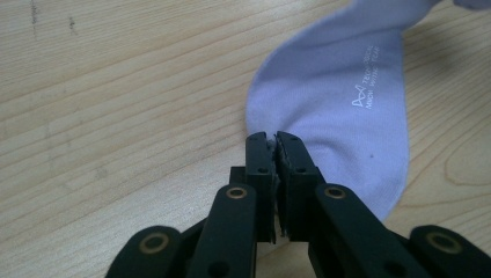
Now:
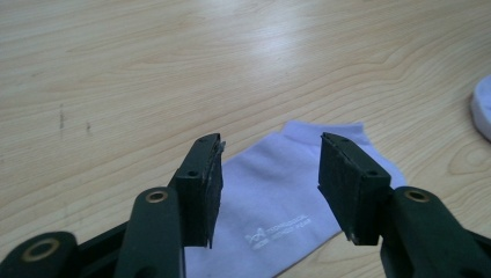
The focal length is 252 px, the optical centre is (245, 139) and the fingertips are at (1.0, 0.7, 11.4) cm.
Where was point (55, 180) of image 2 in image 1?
[29, 89]
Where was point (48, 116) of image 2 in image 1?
[14, 7]
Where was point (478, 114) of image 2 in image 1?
out of view
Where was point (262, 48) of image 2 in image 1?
out of view
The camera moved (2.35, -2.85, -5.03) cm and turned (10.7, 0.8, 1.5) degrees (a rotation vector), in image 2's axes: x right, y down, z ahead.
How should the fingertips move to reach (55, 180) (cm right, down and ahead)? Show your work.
Match in image 1: (29, 89)
Lens distortion: small
Without the rotation = (29, 89) rotated by (-10.7, -0.8, -1.5) degrees = (26, 142)
Disparity in y = 142 - 180 = -38 px
Pixels from centre = 142 - 139 = 3 px
Depth = (focal length * move down - pixels from centre * move ahead) / disparity = (252 * (-2.85) - 3 * (-5.03)) / (-38) = (-718.2 - (-15.09)) / (-38) = -703.11 / (-38) = 18.5 cm
Right of the camera: about -14.2 cm
Down from the camera: about 3.0 cm
Offset = (right, down, depth) - fingertips = (-14.2, 3.0, 18.5) - (1.0, 0.7, 11.4) = (-15.2, 2.3, 7.1) cm
Between the fingers? no
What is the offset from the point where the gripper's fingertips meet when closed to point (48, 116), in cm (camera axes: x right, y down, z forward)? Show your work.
Match in image 1: (14, 7)
Lens distortion: small
Without the rotation = (14, 7) rotated by (-10.7, -0.8, -1.5) degrees = (22, 67)
Disparity in y = 67 - 116 = -49 px
Pixels from centre = 67 - 139 = -72 px
Depth = (focal length * move down - pixels from centre * move ahead) / disparity = (252 * (-2.85) - (-72) * (-5.03)) / (-49) = (-718.2 - 362.16) / (-49) = -1080.36 / (-49) = 22.0 cm
Right of the camera: about -17.5 cm
Down from the camera: about -2.0 cm
Offset = (right, down, depth) - fingertips = (-17.5, -2.0, 22.0) - (1.0, 0.7, 11.4) = (-18.5, -2.7, 10.6) cm
Between the fingers? no
